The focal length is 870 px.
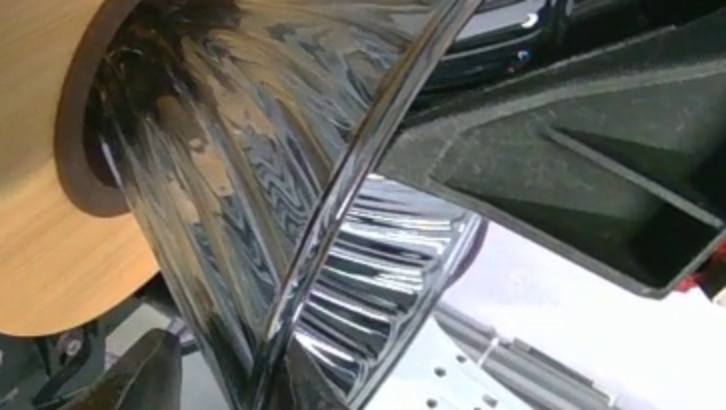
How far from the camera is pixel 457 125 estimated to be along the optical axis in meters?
0.180

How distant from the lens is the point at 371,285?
0.193 m

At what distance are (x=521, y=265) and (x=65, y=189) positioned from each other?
2.105 feet

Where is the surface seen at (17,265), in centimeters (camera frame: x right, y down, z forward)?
(-6.7, 1.2, 16.1)

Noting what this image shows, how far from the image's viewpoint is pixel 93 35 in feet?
0.492

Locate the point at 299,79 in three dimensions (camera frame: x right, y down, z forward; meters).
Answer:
(-0.010, -0.019, 0.130)

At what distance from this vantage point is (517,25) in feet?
0.555

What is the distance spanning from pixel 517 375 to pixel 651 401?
0.373ft

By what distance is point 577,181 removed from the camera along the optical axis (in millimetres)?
202

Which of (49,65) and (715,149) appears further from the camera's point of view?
(715,149)

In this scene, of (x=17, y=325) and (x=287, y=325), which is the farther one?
(x=17, y=325)

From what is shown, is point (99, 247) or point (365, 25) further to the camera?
point (99, 247)

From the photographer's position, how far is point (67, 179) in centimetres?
16.1

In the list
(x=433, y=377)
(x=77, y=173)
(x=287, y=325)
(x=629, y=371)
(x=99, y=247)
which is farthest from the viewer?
(x=629, y=371)

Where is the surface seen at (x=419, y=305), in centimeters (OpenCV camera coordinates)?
(1.2, 2.3, 20.2)

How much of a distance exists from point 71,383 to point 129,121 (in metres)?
0.381

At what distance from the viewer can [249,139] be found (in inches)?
5.13

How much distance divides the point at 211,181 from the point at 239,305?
0.021 m

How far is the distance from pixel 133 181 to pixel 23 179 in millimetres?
20

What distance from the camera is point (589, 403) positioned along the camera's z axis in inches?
30.89

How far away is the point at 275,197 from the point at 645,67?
92 millimetres

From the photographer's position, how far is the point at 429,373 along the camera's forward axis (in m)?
0.453

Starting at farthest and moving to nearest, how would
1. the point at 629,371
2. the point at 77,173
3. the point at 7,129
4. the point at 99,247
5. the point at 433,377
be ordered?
the point at 629,371 > the point at 433,377 > the point at 99,247 > the point at 77,173 > the point at 7,129
